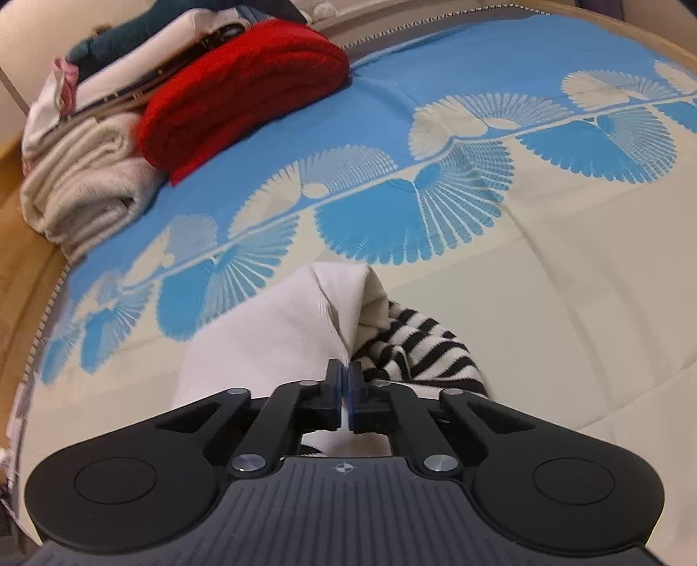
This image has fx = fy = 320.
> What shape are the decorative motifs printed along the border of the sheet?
They are shaped like open fans.
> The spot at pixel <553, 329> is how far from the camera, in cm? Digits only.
20.9
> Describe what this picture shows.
A black gripper is over a white cloth and a black-and-white striped cloth on a bed with a patterned sheet, with a pile of folded fabrics near the far edge.
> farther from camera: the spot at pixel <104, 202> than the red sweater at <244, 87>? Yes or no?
Yes.
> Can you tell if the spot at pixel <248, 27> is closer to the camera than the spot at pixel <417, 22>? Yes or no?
Yes.
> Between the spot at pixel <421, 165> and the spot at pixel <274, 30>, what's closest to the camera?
spot at pixel <421, 165>
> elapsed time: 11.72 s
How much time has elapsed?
11.72 s
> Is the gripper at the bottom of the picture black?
Yes, it is.
